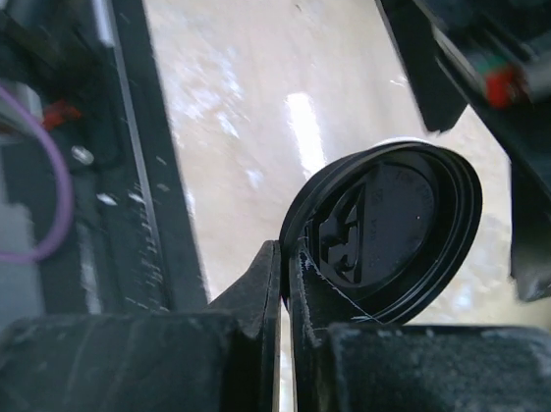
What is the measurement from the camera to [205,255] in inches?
14.90

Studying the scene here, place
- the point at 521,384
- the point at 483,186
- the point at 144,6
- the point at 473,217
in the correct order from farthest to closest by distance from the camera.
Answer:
the point at 144,6, the point at 483,186, the point at 473,217, the point at 521,384

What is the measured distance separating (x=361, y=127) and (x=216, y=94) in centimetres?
15.5

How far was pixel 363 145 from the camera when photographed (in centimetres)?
39.6

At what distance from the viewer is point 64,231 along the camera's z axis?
372 millimetres

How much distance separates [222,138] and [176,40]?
120mm

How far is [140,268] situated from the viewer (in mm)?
372

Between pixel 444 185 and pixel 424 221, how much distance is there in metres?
0.02

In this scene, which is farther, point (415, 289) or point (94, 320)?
point (415, 289)

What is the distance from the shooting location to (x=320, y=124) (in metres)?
0.40

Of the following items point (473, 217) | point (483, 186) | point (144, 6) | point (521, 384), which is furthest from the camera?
point (144, 6)

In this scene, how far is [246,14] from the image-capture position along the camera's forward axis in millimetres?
417

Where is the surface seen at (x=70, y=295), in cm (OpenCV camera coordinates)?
(-19.0, 8.3, 36.4)

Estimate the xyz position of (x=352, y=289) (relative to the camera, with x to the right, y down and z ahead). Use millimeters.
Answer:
(32, 35, 159)

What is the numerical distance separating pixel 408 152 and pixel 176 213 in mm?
285

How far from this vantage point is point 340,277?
0.16m

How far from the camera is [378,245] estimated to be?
160 mm

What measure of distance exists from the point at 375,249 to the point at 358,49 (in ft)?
1.04

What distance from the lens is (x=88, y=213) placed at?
1.238 feet

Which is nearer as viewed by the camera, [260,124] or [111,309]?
[111,309]

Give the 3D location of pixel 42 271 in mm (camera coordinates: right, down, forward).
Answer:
(-217, 61, 366)

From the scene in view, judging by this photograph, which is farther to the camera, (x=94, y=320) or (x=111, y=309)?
(x=111, y=309)

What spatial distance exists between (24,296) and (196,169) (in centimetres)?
19.8
